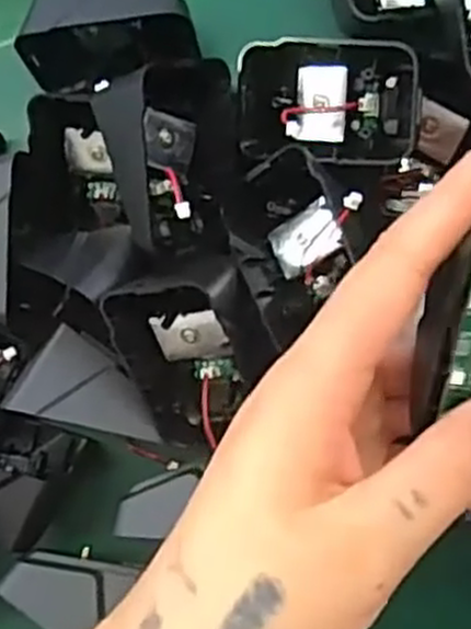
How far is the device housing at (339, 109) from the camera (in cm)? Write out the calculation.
Opposite edges: (237, 101), (420, 101)
Physical size ≈ 6.9 cm
Size in pixels = 420 - 237 = 183 px
Focal length ≈ 840 px
Distance from the camera = focal length * physical size / size in pixels = 840 * 6.9 / 183 = 31.7 cm
